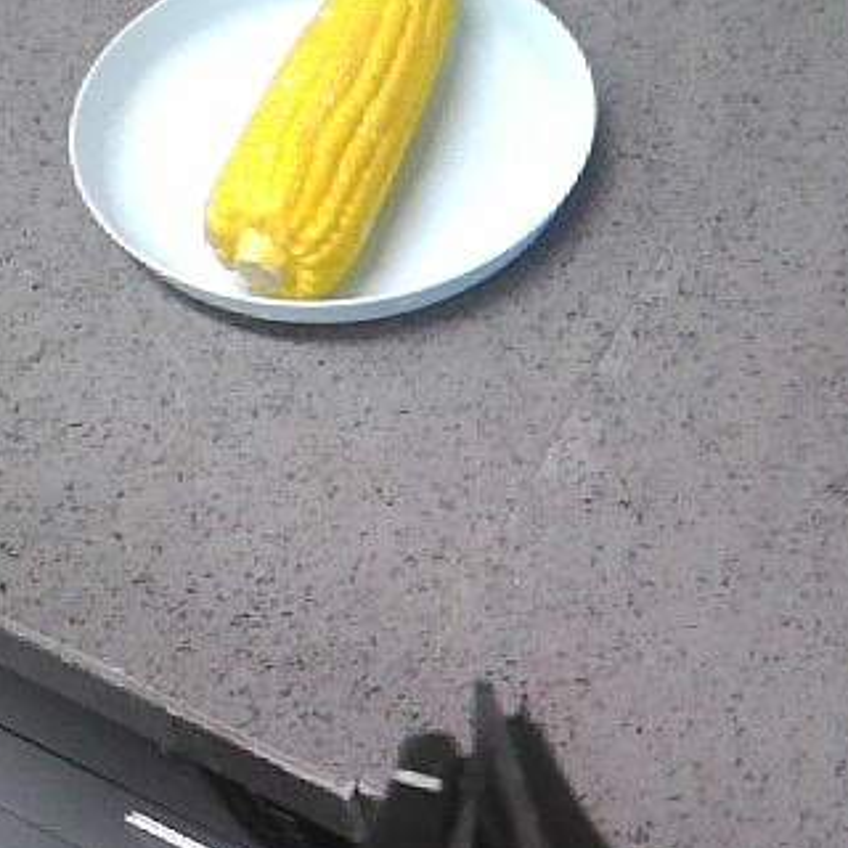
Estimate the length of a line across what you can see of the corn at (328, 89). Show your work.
Actual size ~ 4.6 cm
Edges: (283, 67), (411, 131)
Apparent size = sqrt((411 - 283)**2 + (131 - 67)**2) = 143 px
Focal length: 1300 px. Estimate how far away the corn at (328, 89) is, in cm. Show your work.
Distance = focal length * actual size / apparent size = 1300 * 4.6 / 143 = 41.8 cm
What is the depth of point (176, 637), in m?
0.366
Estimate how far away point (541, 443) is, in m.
0.400
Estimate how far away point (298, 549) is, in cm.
38.1
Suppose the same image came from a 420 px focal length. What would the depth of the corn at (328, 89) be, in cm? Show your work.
Distance = focal length * actual size / apparent size = 420 * 4.6 / 143 = 13.5 cm
